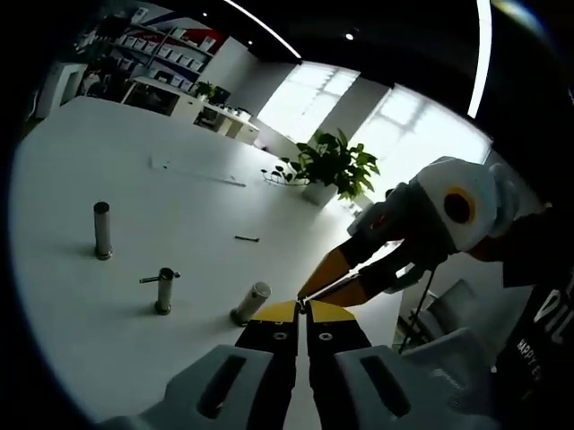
[request] the point at column 354, row 80 or the point at column 327, row 69 nearer to camera
[reply] the point at column 354, row 80
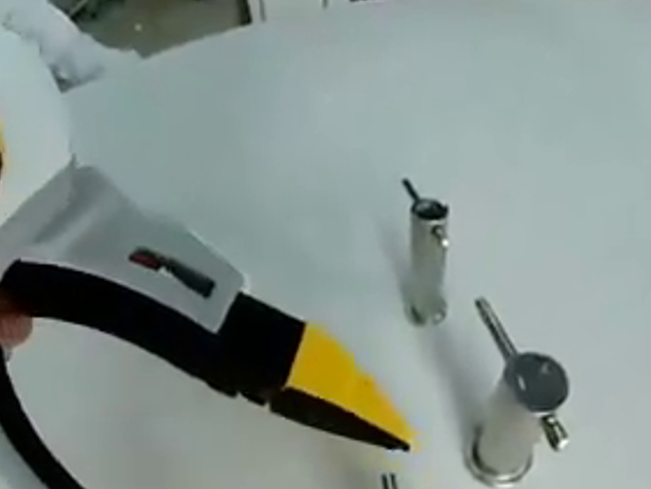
[request] the point at column 332, row 38 or the point at column 594, row 429 nearer to camera
[reply] the point at column 594, row 429
